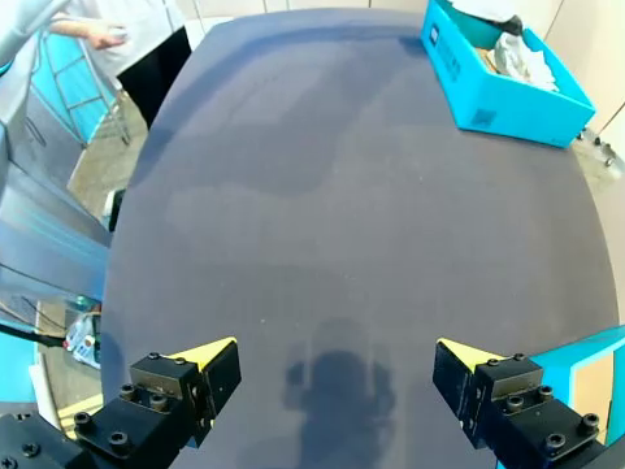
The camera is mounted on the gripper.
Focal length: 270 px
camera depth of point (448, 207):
37.5 cm
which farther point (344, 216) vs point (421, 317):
point (344, 216)
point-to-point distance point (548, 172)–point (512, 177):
11.5 cm
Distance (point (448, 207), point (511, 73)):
42.8 cm
